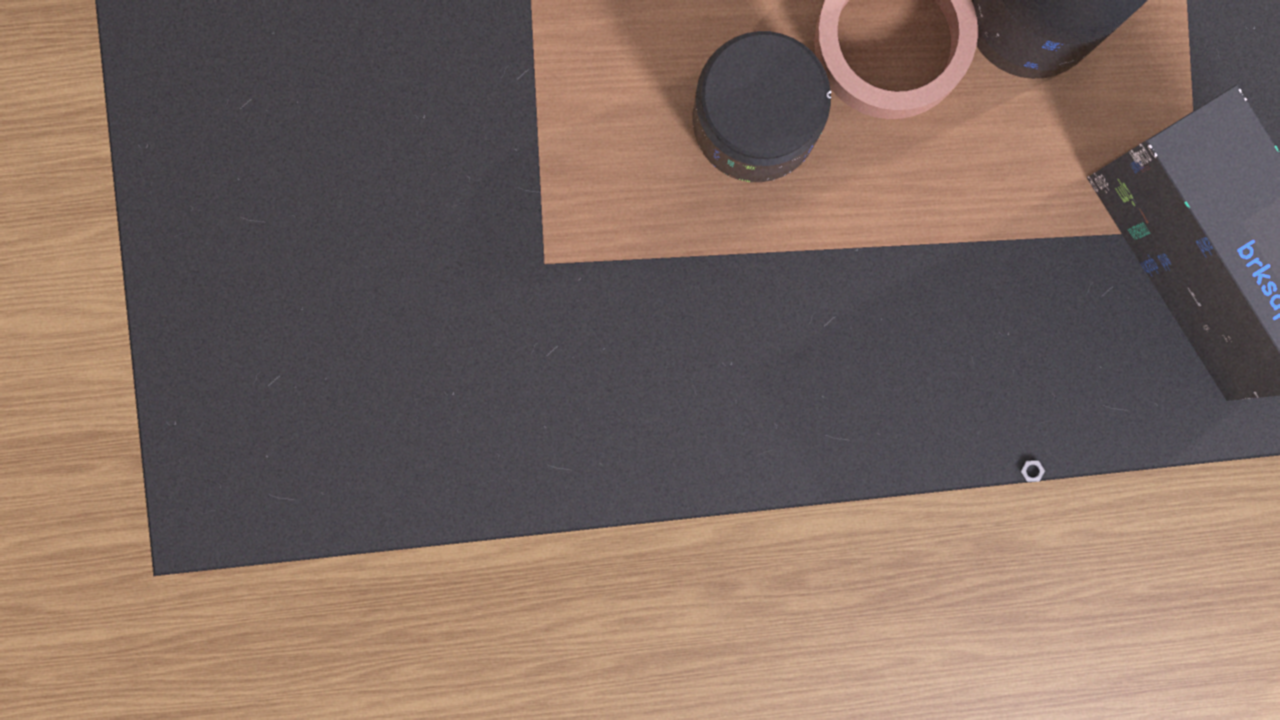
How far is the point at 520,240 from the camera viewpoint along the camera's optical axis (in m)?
1.849

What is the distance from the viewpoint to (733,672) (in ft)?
8.957

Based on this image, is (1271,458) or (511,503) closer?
(511,503)

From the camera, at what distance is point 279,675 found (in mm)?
2730

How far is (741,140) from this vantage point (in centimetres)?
172.0

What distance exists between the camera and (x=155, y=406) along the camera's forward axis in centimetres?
184.5

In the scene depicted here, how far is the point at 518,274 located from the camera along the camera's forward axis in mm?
1848

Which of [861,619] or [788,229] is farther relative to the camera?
[861,619]

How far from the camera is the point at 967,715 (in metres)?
2.729

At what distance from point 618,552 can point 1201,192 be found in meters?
1.186

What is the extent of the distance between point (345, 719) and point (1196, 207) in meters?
1.316

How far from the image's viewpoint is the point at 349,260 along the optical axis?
6.065 feet

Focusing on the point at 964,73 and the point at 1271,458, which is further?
the point at 1271,458

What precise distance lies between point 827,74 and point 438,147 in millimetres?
252

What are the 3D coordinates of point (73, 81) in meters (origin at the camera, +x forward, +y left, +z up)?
(2.749, 0.536, 0.264)

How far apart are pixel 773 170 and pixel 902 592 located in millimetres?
1028

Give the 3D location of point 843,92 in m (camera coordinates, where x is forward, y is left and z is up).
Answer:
(1.818, -0.127, 0.168)
